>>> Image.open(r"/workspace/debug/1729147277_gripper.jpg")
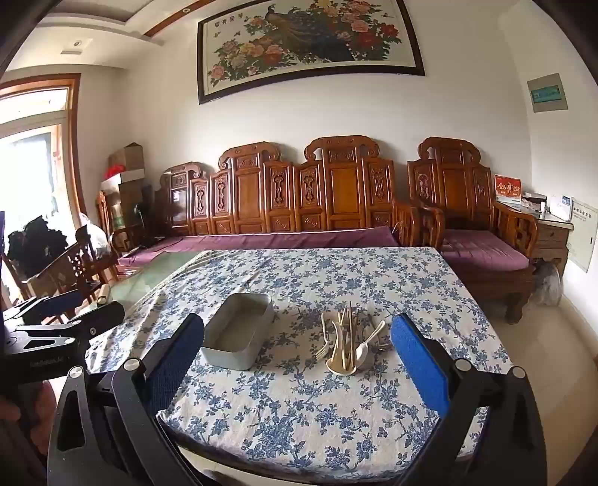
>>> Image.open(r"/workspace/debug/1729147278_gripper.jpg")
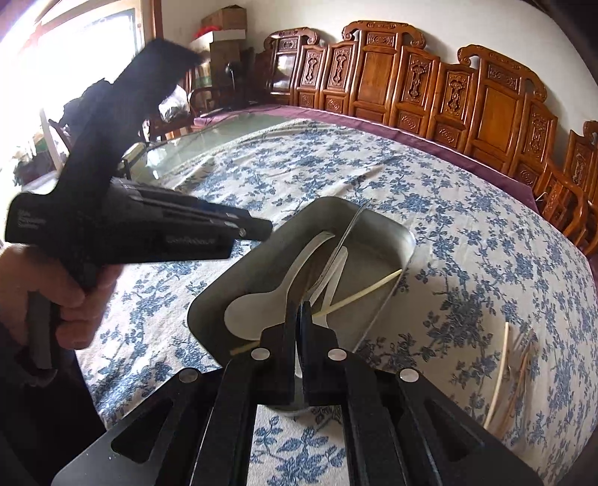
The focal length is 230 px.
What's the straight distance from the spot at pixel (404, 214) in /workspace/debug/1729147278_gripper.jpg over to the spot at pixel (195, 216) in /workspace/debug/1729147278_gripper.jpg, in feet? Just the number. 1
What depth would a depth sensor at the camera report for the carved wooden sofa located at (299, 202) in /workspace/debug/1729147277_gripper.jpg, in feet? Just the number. 5
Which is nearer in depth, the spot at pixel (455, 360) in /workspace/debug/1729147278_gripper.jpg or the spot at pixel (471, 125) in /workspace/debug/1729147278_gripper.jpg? spot at pixel (455, 360) in /workspace/debug/1729147278_gripper.jpg
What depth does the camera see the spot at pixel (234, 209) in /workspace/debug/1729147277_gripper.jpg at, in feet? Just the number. 6
